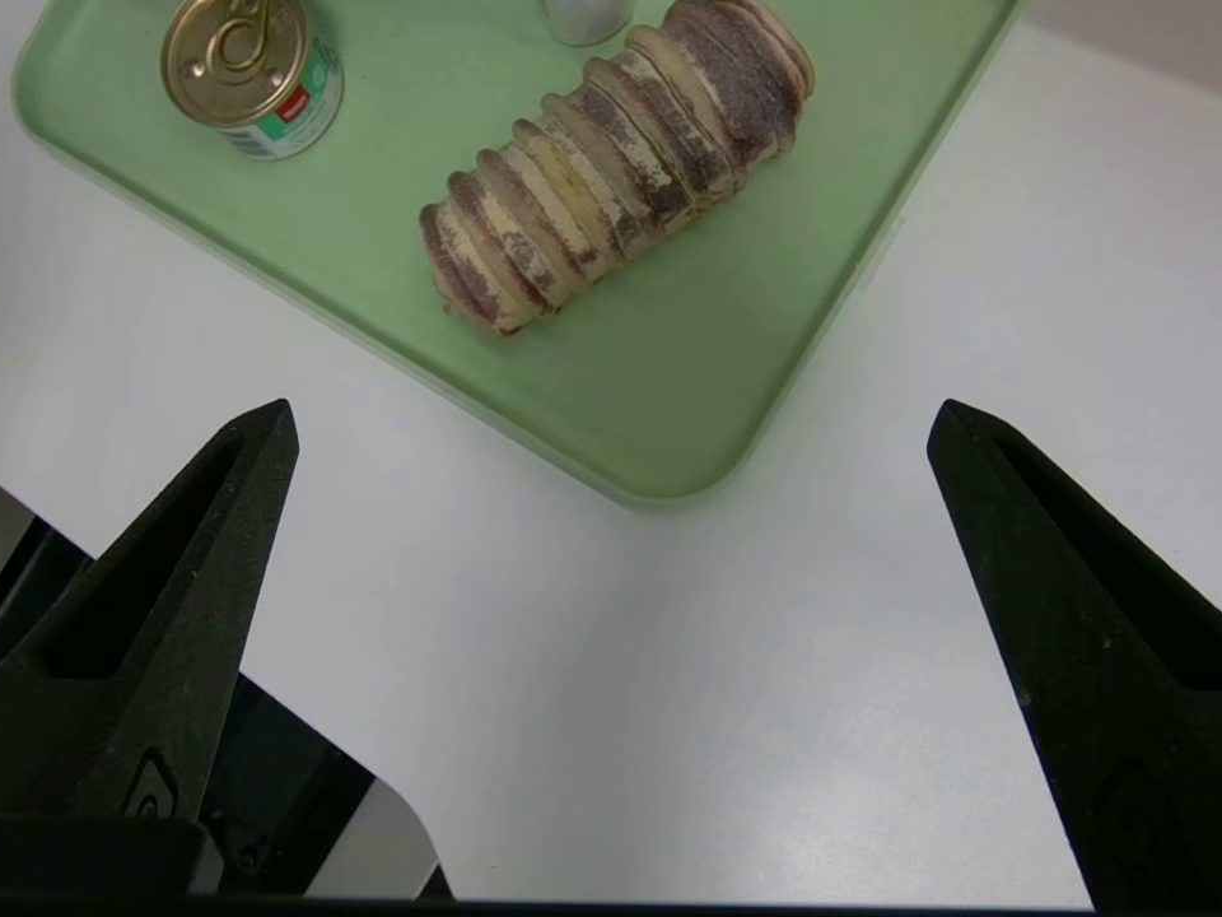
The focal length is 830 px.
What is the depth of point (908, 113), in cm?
30.3
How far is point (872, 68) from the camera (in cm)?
30.8
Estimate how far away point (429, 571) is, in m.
0.326
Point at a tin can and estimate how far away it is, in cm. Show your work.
Pixel: (246, 61)
Opposite edges: (163, 80), (343, 80)
Size in the image = 343 - 163 = 180 px
Real size: about 7.1 cm
Distance = focal length * real size / size in the image = 830 * 7.1 / 180 = 32.7 cm
